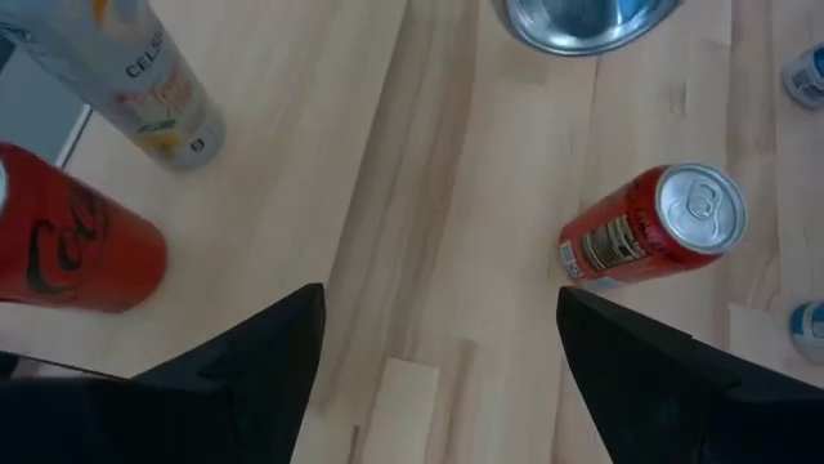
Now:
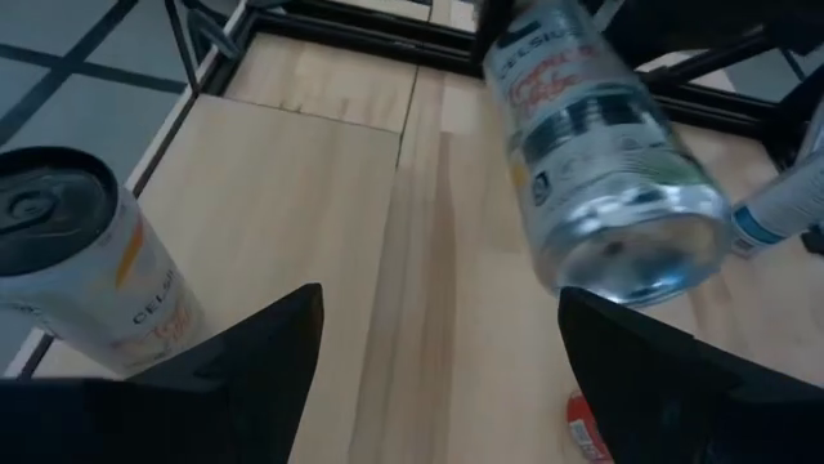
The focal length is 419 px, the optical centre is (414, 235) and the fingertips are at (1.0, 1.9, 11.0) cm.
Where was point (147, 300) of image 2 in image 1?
[136, 54]
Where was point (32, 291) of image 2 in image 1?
[16, 11]
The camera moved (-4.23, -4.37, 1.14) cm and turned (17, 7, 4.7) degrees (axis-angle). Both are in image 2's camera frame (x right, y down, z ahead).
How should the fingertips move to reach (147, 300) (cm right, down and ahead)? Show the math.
Match in image 1: (136, 54)
Lens distortion: small
Without the rotation = (136, 54) rotated by (-17, -7, -4.7) degrees = (71, 204)
Disparity in y = 204 − 300 = -96 px
Pixels from centre = 204 − 235 = -31 px
Depth = (focal length × move down − pixels from centre × move ahead) ÷ disparity = (419 × (-4.37) − (-31) × 1.14) ÷ (-96) = (-1831.03 − (-35.34)) ÷ (-96) = -1795.69 ÷ (-96) = 18.7 cm
Right of the camera = (x − centre x) × depth ÷ focal length = (147 − 414) × 18.7 ÷ 419 = -11.9 cm
Down from the camera = (y − centre y) × depth ÷ focal length = (300 − 235) × 18.7 ÷ 419 = 2.9 cm
Offset = (right, down, depth) − fingertips = (-11.9, 2.9, 18.7) − (1.0, 1.9, 11.0) = (-12.9, 1.0, 7.7) cm
Would the fingertips close on that exact spot? no
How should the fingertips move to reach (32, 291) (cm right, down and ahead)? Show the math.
Match in image 1: (16, 11)
Lens distortion: small
Without the rotation = (16, 11) rotated by (-17, -7, -4.7) degrees = (-58, 169)
Disparity in y = 169 − 291 = -122 px
Pixels from centre = 169 − 235 = -66 px
Depth = (focal length × move down − pixels from centre × move ahead) ÷ disparity = (419 × (-4.37) − (-66) × 1.14) ÷ (-122) = (-1831.03 − (-75.24)) ÷ (-122) = -1755.79 ÷ (-122) = 14.4 cm
Right of the camera ≈ -13.3 cm
Down from the camera ≈ 1.9 cm
Offset = (right, down, depth) − fingertips = (-13.3, 1.9, 14.4) − (1.0, 1.9, 11.0) = (-14.3, 0.0, 3.4) cm
Would the fingertips close on that exact spot? no
